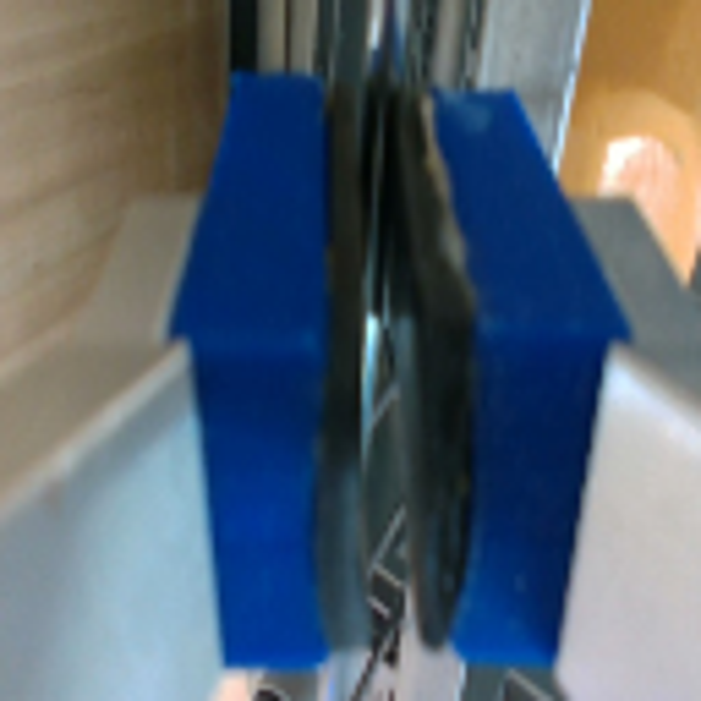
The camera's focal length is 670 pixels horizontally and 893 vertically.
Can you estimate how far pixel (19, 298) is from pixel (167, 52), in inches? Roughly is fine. 3
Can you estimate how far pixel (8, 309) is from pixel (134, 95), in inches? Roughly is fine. 2
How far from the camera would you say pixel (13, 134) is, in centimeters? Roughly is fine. 17
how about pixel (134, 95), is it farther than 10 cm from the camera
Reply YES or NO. YES.
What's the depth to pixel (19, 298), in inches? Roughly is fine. 7
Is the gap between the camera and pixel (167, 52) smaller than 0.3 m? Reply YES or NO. YES.
